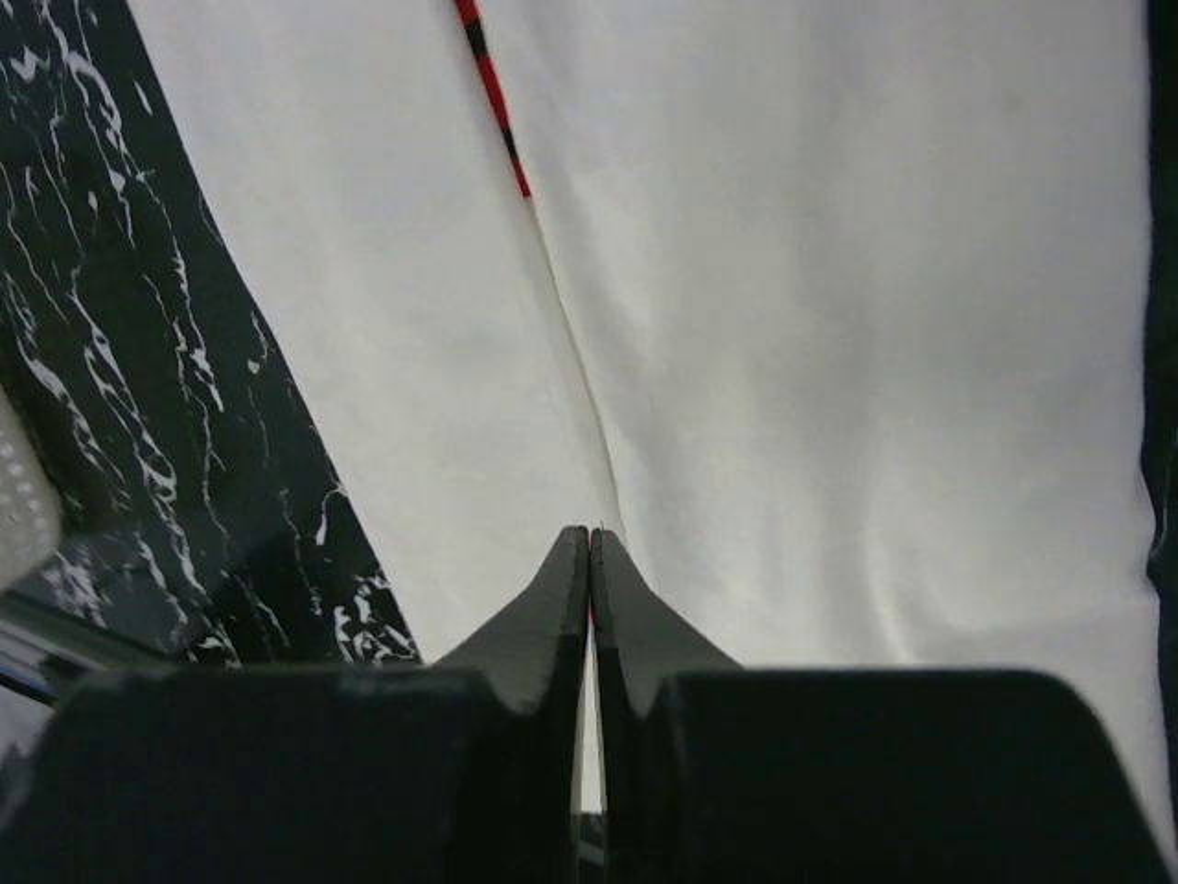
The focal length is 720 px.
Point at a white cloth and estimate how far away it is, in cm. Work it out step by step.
Location: (843, 229)
Opposite edges: (604, 434), (1140, 415)
Size in the image = sqrt((1140 - 604)**2 + (434 - 415)**2) = 536 px
True size ~ 12.7 cm
Distance from the camera = focal length * true size / size in the image = 720 * 12.7 / 536 = 17.1 cm
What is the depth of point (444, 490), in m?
0.254
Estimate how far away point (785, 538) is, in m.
0.199
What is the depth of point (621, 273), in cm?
18.6
